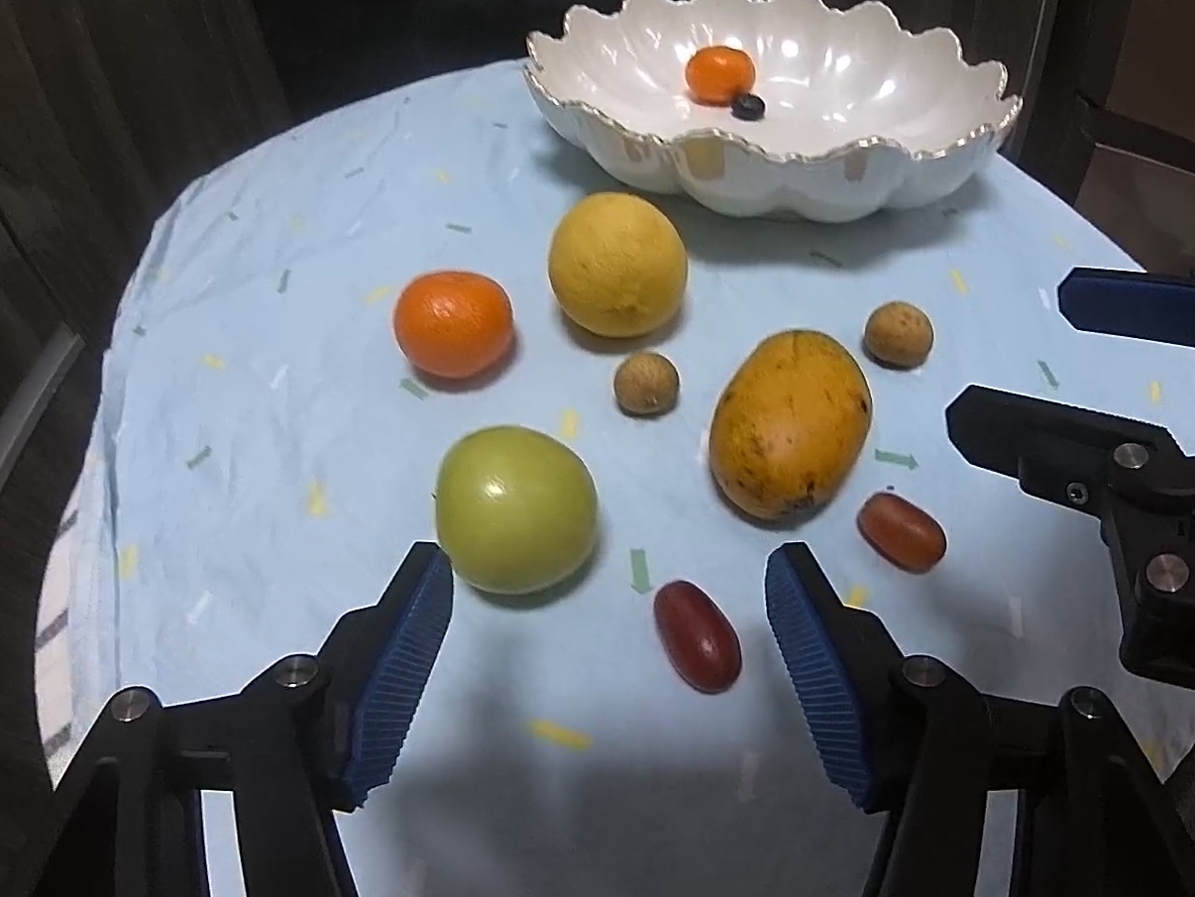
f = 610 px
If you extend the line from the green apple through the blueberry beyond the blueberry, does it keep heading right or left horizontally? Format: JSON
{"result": "right"}
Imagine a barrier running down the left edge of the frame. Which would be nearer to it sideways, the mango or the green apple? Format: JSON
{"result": "the green apple"}
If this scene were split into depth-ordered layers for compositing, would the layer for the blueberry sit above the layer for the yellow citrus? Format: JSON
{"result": "no"}
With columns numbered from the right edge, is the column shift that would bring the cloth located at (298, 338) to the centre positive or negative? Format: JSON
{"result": "negative"}
